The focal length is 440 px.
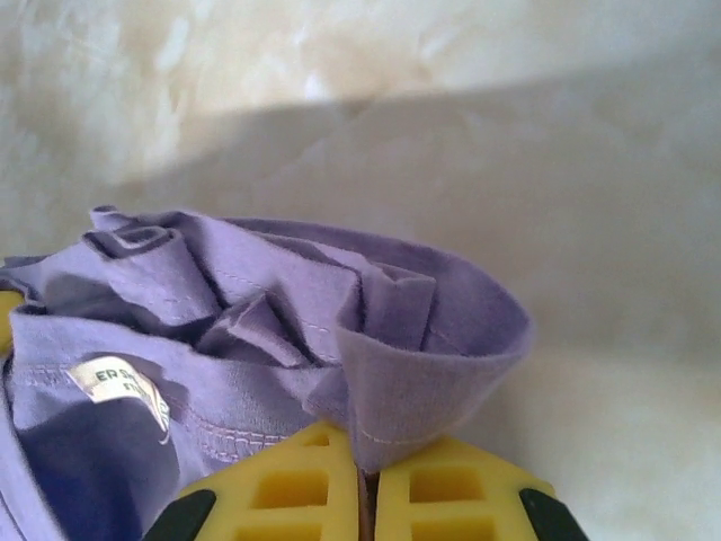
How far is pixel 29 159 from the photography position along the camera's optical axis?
0.264 metres

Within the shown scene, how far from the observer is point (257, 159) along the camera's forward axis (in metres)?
0.177

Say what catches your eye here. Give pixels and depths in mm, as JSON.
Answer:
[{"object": "shirt", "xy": [428, 372], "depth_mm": 66}]

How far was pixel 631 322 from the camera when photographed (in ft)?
0.382

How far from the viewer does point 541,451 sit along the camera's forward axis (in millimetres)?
128

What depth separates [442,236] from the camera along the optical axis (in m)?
0.141

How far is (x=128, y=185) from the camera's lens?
0.218 metres

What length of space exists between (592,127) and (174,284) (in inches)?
4.72

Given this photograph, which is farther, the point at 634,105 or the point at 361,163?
the point at 361,163

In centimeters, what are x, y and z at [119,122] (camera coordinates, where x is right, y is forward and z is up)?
(-12.1, 22.0, 7.7)

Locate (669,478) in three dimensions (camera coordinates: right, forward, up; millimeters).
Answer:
(80, 113, -53)

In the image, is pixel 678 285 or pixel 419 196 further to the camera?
pixel 419 196

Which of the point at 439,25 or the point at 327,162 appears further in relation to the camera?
the point at 327,162

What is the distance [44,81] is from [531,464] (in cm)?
31.2

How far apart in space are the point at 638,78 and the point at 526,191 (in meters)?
0.039

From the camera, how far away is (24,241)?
0.269m

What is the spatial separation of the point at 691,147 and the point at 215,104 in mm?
169

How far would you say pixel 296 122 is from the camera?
16.7 cm
